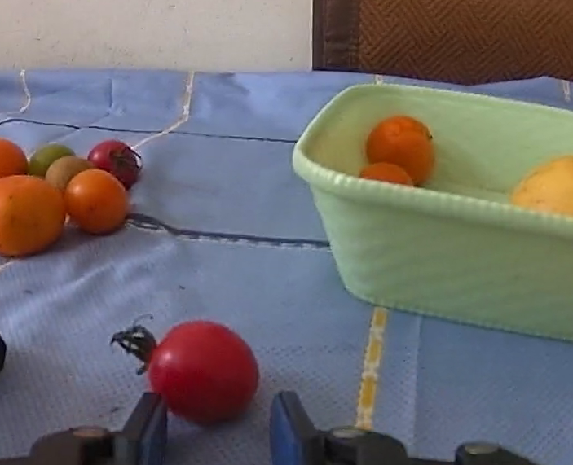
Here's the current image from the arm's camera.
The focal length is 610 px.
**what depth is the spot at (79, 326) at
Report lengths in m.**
0.204 meters, roughly.

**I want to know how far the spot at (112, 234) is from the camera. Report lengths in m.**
I'd estimate 0.266 meters.

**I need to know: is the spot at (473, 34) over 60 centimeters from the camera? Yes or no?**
no

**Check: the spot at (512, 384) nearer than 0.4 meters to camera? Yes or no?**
yes

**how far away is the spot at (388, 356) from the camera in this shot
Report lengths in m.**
That's 0.198 meters.

